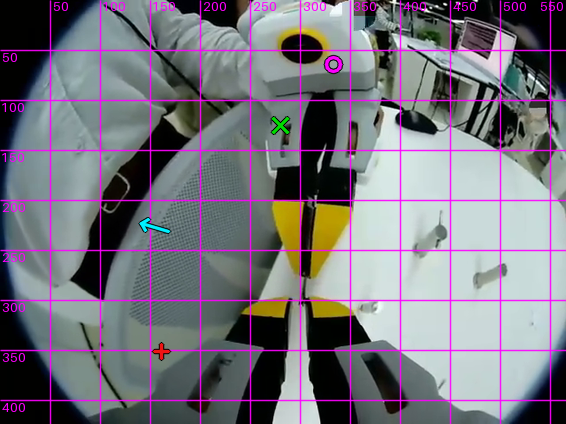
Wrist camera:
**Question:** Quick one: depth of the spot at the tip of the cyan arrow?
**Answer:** 6.2 inches

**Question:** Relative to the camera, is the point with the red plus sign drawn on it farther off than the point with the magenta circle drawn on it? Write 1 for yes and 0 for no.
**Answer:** 1

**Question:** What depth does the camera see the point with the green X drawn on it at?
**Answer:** 4.8 inches

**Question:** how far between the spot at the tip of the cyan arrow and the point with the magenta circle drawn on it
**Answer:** 8.9 inches

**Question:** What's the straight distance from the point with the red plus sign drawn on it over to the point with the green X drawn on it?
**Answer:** 11.3 inches

